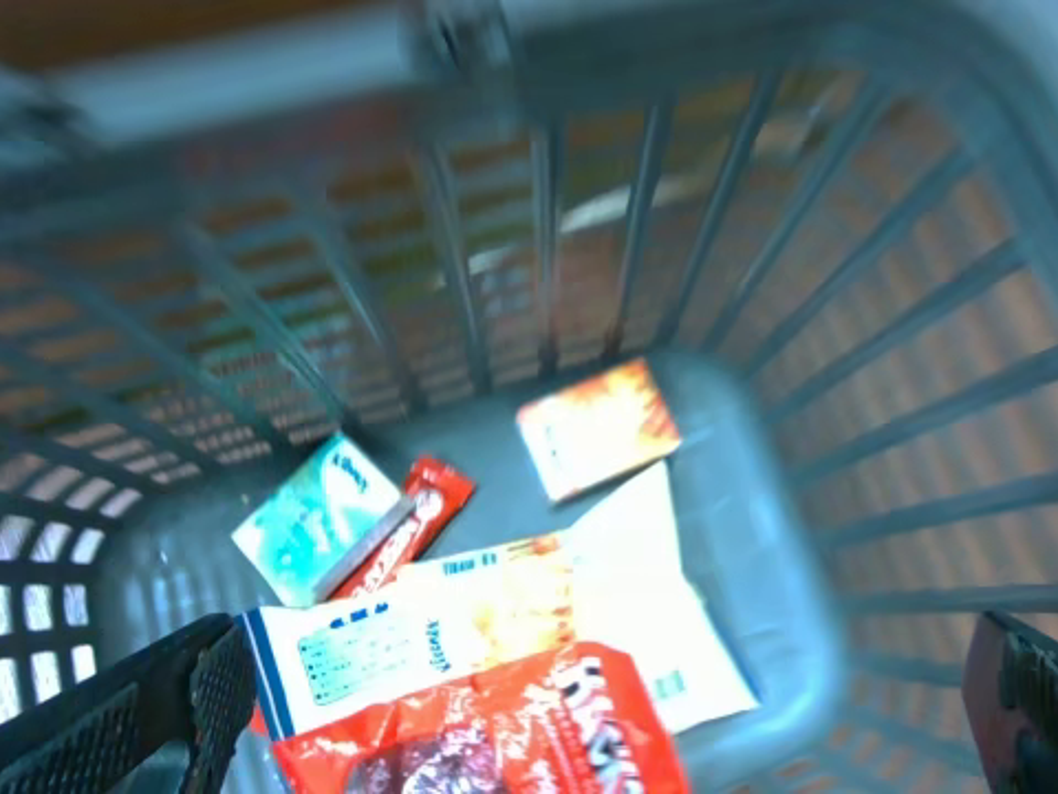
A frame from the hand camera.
Q1. If a line-scan sensor read this frame column by column starting from the right edge, which would it capture first, the red Nescafe pack at pixel [543, 726] or the Kleenex pack at pixel [336, 508]?
A1. the red Nescafe pack

Q2. To nest the red Nescafe pack at pixel [543, 726] onto the Kleenex pack at pixel [336, 508], which horizontal direction must the red Nescafe pack at pixel [543, 726] move as the camera sees it: right or left?
A2. left

